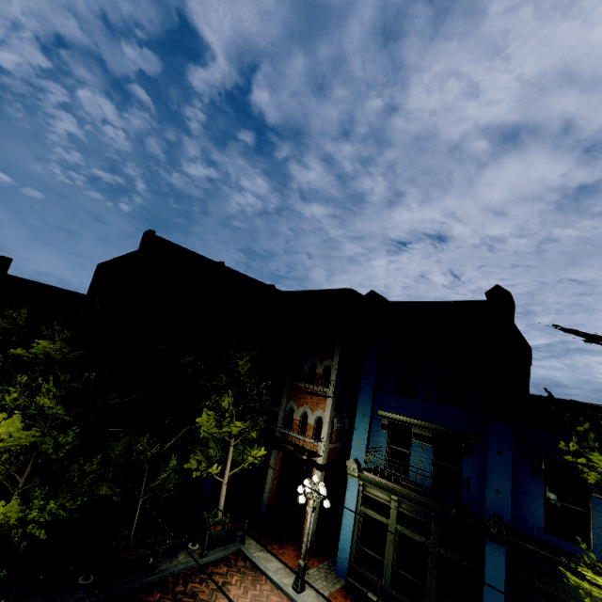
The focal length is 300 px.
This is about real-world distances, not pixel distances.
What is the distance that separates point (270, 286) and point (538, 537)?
66.9 feet

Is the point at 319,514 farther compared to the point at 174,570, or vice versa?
the point at 319,514

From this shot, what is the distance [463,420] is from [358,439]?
14.0 feet

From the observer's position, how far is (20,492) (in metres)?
8.18

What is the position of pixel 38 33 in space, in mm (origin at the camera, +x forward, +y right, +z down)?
(75000, -65508, -66680)

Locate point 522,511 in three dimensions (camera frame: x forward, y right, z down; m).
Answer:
(9.08, 6.68, 6.34)

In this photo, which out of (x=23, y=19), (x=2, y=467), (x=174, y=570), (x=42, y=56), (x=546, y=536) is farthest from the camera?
(x=42, y=56)

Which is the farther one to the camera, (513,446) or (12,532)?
(513,446)

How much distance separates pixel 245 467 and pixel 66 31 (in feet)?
381

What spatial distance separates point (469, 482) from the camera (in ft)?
33.2

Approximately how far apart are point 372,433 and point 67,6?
118898mm

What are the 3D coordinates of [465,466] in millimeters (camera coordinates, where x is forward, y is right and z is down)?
(10336, 5636, 5669)

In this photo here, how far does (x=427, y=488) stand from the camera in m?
10.6

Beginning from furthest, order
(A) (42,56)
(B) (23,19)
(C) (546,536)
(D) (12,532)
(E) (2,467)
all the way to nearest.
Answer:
1. (A) (42,56)
2. (B) (23,19)
3. (C) (546,536)
4. (E) (2,467)
5. (D) (12,532)

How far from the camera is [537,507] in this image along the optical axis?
29.2 feet

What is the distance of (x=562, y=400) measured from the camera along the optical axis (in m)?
8.70

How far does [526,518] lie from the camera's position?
8984mm

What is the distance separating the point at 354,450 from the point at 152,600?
818cm

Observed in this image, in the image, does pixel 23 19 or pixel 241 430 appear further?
pixel 23 19

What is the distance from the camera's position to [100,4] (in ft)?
259

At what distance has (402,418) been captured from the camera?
12.0 meters

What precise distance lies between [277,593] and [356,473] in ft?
15.5

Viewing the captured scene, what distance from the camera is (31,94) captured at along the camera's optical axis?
79.1m
